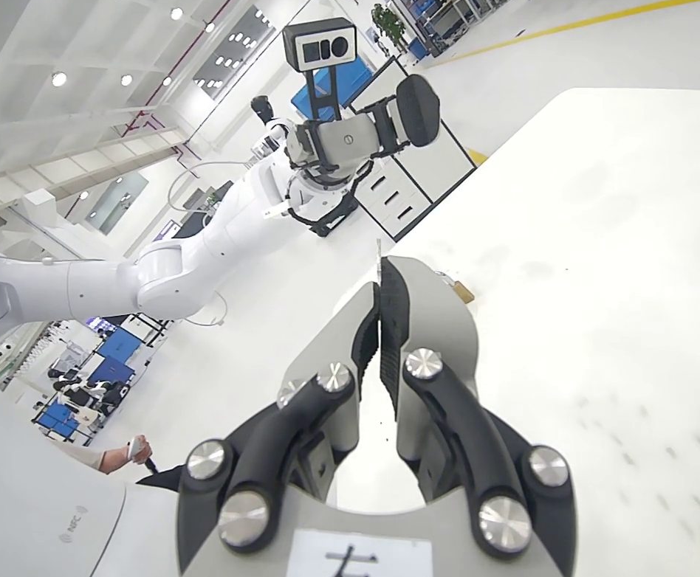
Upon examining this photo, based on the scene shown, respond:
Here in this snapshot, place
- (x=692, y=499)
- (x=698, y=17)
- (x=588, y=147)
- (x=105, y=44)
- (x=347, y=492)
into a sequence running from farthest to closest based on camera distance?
1. (x=105, y=44)
2. (x=698, y=17)
3. (x=588, y=147)
4. (x=347, y=492)
5. (x=692, y=499)

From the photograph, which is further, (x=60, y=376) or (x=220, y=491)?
(x=60, y=376)

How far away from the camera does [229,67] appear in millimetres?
5715

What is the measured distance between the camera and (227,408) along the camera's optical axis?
274.8 cm

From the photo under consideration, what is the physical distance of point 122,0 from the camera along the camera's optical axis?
3.841 m

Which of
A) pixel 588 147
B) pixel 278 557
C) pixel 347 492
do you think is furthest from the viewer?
pixel 588 147

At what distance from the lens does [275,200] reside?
458mm

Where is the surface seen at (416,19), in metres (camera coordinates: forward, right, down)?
(4.939, 1.006, -4.003)

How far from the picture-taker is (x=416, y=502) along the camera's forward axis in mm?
314

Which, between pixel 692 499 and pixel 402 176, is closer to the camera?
pixel 692 499

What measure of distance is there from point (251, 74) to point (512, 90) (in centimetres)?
454.1

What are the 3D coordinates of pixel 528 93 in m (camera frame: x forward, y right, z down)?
(2.559, 1.388, -1.510)

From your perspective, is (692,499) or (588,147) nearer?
(692,499)

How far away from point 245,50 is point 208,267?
21.916 feet

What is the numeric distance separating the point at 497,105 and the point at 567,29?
0.931 metres

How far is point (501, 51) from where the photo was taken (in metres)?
3.788

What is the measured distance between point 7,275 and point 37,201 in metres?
5.021

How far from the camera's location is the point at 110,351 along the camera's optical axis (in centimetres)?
467.0

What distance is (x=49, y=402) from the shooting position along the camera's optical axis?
4.304 m

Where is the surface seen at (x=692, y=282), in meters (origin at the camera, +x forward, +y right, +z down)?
(0.243, 0.259, -0.004)

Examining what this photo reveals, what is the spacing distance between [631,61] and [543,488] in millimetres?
2661

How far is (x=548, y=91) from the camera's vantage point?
233.2cm

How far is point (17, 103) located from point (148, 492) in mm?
5389
